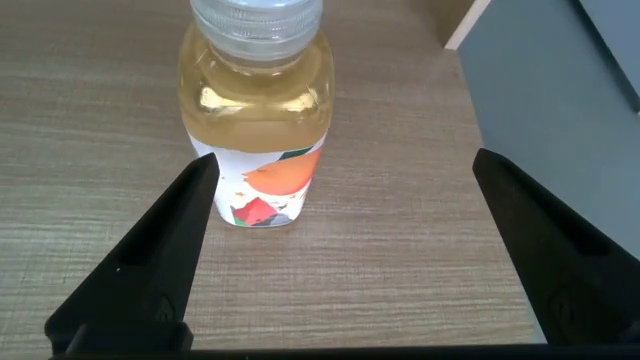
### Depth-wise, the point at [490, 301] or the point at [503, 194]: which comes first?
point at [503, 194]

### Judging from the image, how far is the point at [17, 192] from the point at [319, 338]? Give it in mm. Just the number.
227

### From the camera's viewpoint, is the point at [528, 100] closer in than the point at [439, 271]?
no

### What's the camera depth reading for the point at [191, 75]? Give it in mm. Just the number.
117

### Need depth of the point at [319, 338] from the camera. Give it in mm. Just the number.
218

